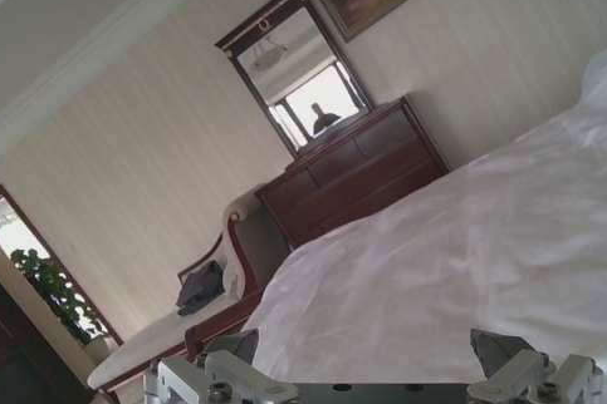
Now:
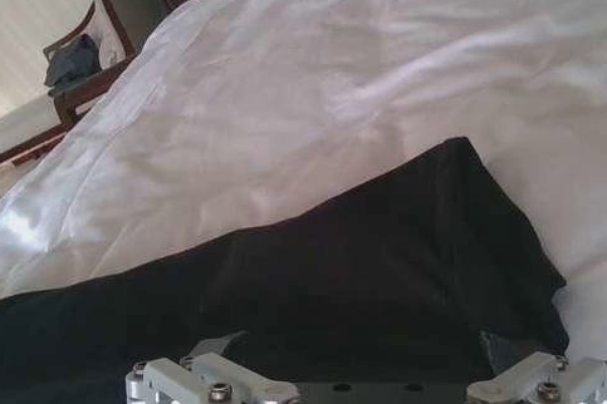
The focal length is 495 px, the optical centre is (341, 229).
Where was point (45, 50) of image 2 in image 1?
[180, 274]
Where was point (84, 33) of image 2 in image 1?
[212, 259]
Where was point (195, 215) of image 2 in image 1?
out of view
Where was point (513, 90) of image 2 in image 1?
out of view
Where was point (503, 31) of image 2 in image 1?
out of view
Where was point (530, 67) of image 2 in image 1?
out of view
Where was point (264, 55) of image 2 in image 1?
[379, 339]
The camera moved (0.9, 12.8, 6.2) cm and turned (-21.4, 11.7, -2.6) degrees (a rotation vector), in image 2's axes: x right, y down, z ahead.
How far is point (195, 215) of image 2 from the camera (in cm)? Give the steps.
Match in image 1: out of view, so can't triangulate
Depth by eye ~ 44.3 cm
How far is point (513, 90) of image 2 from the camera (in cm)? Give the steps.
Match in image 1: out of view, so can't triangulate
Depth by eye ~ 35.0 cm
